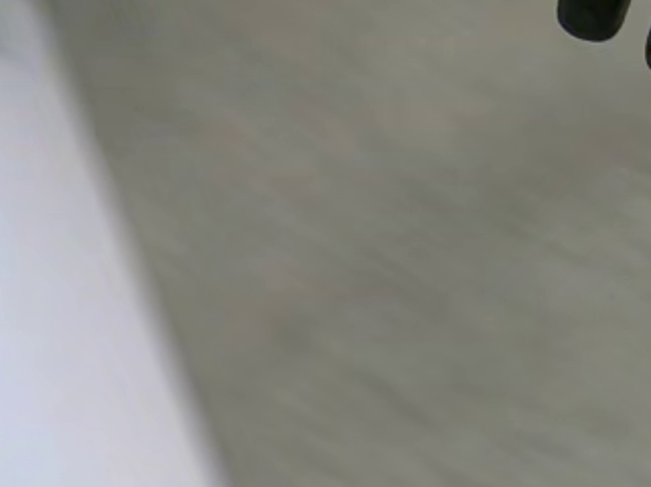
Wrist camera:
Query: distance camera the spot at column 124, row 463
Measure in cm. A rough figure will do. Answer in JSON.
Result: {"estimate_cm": 53}
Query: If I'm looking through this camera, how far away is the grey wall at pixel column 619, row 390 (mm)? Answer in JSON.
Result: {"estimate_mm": 561}
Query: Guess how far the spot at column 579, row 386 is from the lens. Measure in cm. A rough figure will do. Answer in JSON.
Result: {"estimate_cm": 57}
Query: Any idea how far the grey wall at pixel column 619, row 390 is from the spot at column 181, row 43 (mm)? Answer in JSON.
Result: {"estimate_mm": 516}
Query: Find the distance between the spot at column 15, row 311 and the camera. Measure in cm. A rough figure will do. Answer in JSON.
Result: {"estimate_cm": 51}
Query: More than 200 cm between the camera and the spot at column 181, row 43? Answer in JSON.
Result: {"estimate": false}
